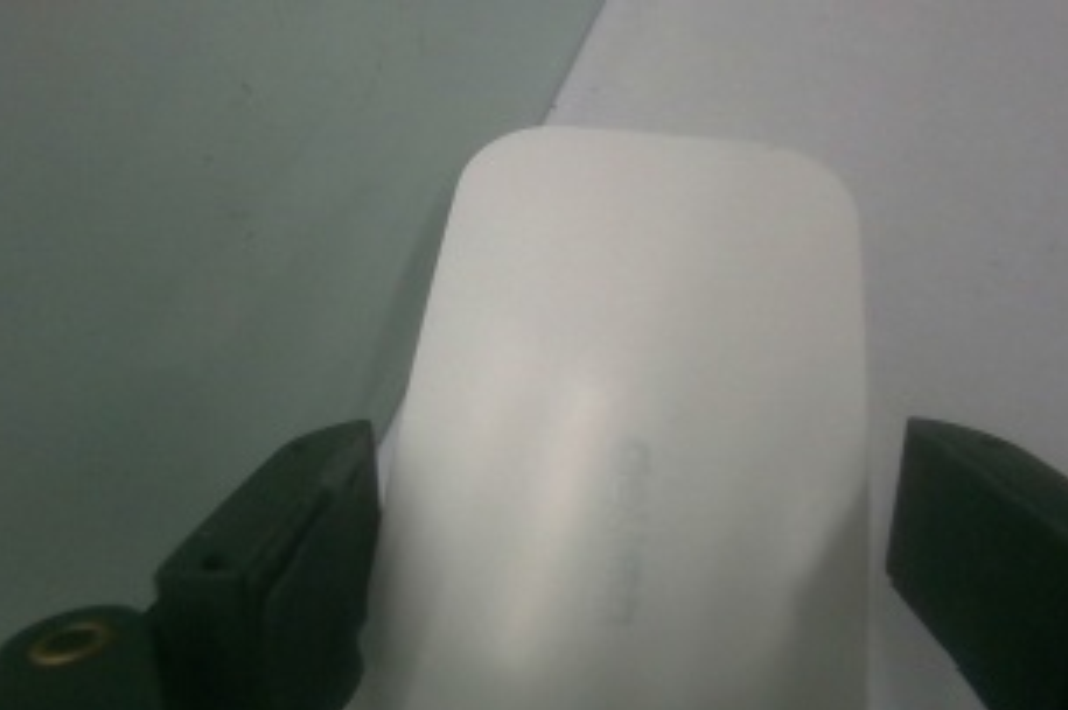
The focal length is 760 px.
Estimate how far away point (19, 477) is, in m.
0.083
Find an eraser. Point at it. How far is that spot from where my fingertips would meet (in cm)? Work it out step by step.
Where the fingertips would meet: pixel (628, 470), depth ≈ 11.4 cm
Eraser: pixel (628, 438), depth ≈ 8.8 cm
Ahead = object depth - fingertip depth = 8.8 - 11.4 = -2.6 cm
Right of the fingertips ≈ -0.2 cm
Down from the fingertips ≈ -0.5 cm
Straight-line distance = sqrt(ahead^2 + right^2 + down^2) = sqrt((-2.6)^2 + (-0.2)^2 + (-0.5)^2) = 2.7 cm
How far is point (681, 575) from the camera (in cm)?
8.4
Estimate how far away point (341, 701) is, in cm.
7.8
